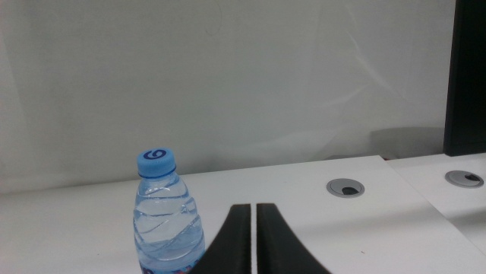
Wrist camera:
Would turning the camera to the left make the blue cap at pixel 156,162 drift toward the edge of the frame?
No.
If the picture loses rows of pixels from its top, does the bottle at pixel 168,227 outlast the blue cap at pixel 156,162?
Yes.
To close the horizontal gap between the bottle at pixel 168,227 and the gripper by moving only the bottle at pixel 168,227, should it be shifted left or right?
Right.
